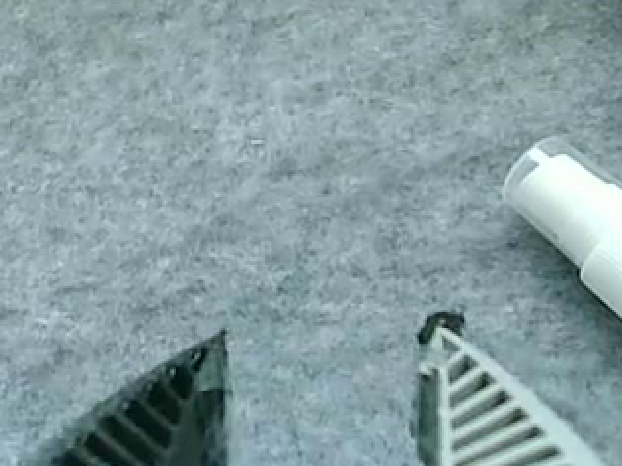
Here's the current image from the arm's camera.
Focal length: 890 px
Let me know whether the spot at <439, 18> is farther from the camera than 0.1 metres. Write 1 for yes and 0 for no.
1

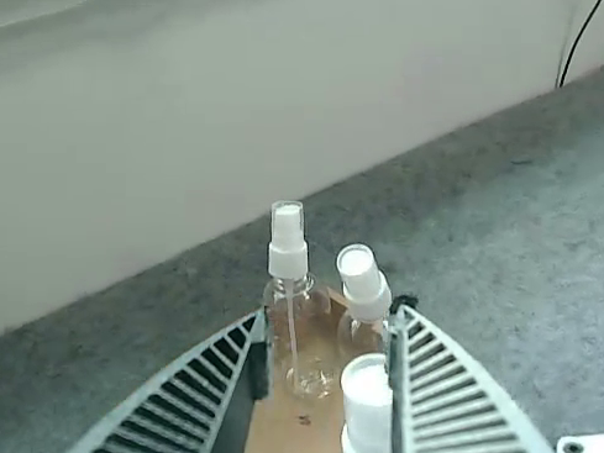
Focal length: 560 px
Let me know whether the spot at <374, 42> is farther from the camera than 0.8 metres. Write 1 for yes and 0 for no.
0

